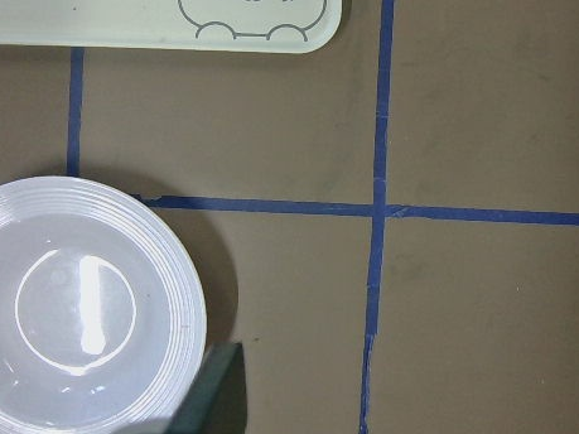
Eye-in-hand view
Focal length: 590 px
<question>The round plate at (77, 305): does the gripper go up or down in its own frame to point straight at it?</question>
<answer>Down.</answer>
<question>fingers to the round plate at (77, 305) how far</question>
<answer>40.4 cm.</answer>
